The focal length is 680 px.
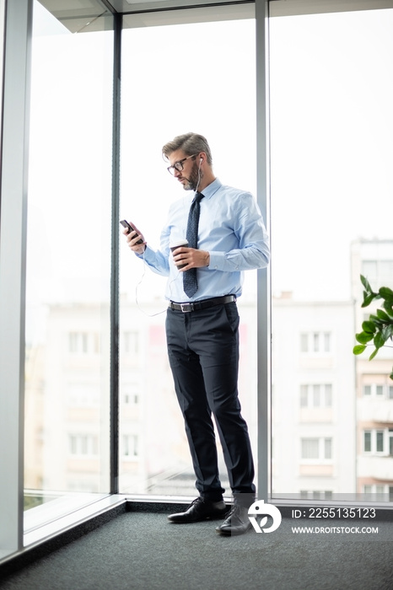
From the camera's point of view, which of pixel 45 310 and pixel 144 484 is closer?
pixel 45 310

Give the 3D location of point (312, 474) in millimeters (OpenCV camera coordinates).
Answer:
(496, 770, 2914)

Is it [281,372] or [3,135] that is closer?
[3,135]

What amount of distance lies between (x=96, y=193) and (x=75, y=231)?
274 mm

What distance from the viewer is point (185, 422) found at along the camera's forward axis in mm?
2789

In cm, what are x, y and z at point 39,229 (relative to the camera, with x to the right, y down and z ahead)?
(-59, -24, 254)

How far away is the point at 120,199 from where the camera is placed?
10.5 ft

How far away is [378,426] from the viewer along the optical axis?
288 cm

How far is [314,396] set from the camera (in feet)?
9.65

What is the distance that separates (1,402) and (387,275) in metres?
1.67

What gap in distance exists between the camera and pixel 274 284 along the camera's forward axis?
2984mm

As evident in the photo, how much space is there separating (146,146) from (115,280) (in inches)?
25.2

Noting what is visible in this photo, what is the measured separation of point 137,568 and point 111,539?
1.23 feet

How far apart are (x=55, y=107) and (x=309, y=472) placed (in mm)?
1841

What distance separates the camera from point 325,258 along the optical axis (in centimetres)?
296

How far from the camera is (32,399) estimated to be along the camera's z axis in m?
2.48

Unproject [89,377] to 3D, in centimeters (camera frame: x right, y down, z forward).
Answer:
(-46, 35, 294)

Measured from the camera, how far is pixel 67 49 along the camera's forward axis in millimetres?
2801

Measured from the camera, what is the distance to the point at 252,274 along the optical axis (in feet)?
9.81

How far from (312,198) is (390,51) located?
71 cm

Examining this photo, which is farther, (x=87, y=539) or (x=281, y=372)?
(x=281, y=372)
